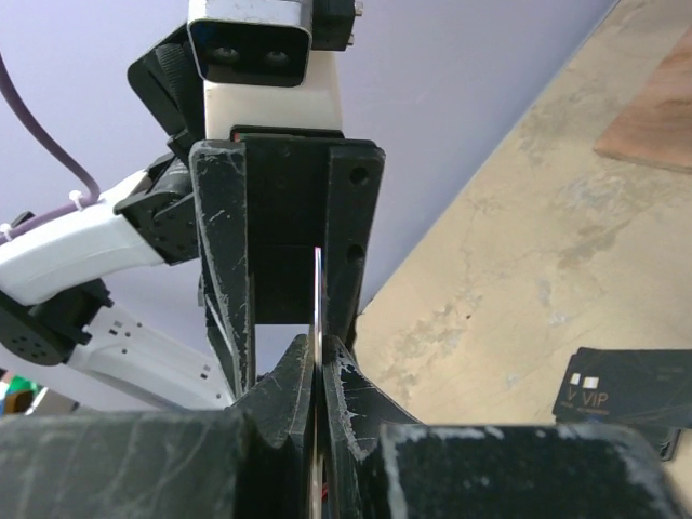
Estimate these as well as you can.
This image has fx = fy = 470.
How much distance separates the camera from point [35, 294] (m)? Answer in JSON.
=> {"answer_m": 0.399}
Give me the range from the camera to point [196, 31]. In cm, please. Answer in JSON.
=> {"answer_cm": 16.0}
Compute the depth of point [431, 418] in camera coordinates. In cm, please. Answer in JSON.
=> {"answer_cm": 50.0}
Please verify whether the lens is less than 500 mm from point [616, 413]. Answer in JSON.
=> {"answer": true}
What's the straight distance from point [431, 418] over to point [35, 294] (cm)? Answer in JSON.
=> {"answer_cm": 40.3}
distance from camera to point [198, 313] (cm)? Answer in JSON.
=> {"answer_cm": 81.6}
